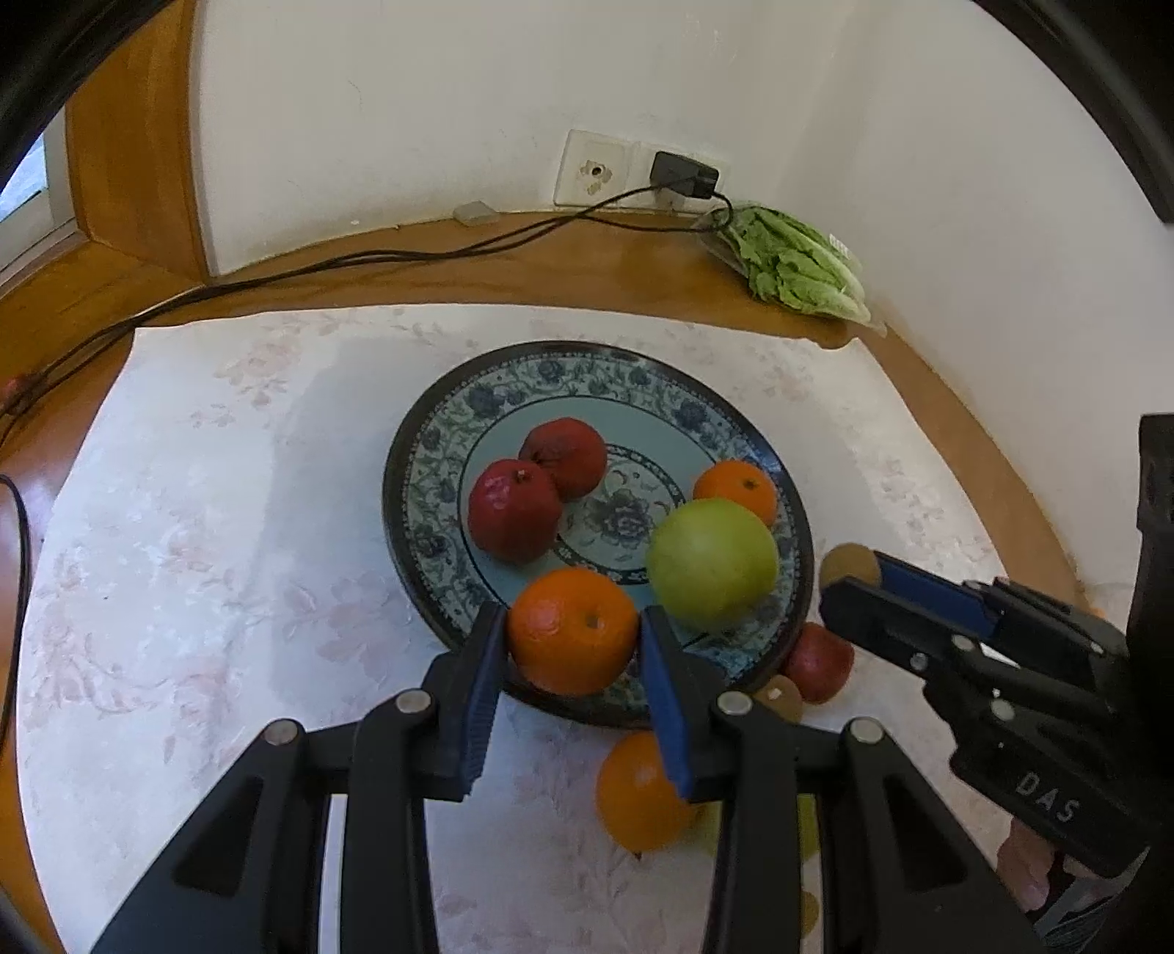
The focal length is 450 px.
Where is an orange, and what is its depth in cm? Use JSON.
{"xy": [572, 624], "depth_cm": 10.6}
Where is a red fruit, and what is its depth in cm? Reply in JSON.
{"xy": [515, 508], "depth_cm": 13.8}
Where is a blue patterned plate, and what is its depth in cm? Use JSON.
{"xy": [662, 425], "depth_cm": 21.5}
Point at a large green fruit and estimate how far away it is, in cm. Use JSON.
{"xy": [711, 555], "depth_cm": 12.8}
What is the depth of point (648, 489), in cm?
19.1
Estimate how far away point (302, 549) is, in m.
0.143
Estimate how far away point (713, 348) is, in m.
0.287
